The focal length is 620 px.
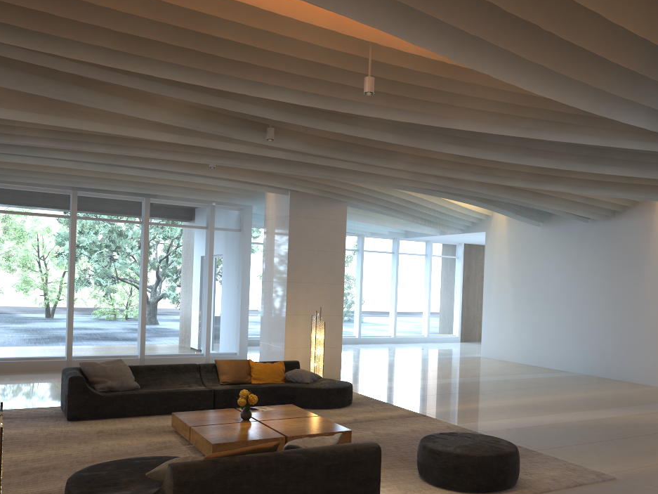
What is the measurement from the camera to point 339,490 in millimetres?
4666

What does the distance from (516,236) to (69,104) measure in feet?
39.9

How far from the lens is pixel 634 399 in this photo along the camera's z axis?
10.8 m

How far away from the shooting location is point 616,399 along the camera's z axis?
35.3 ft

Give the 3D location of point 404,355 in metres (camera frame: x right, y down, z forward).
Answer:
(2.06, 2.96, 16.72)

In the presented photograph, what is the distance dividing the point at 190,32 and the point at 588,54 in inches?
127

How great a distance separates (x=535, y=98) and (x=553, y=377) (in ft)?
28.3

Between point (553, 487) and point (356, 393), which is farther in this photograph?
point (356, 393)

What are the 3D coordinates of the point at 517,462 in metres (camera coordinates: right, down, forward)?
(1.75, 2.00, 5.61)

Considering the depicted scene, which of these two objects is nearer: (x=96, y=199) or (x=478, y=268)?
(x=96, y=199)

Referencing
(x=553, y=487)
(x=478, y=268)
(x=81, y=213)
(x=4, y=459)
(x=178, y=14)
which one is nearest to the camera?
(x=178, y=14)

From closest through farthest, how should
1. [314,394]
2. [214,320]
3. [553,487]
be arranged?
[553,487]
[314,394]
[214,320]

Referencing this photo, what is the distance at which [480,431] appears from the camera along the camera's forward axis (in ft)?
26.2

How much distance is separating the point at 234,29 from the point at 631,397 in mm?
9712

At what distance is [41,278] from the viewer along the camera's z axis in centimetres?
1227

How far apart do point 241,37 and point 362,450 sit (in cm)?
341

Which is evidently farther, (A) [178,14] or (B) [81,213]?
(B) [81,213]

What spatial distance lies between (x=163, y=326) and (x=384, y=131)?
26.4 feet

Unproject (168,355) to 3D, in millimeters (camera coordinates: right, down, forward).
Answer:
(-3422, 2321, 13261)

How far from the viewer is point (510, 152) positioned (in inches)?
310

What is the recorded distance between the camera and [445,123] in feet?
21.1

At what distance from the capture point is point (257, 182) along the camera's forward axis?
1053 centimetres

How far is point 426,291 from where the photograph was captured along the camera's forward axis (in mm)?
21261
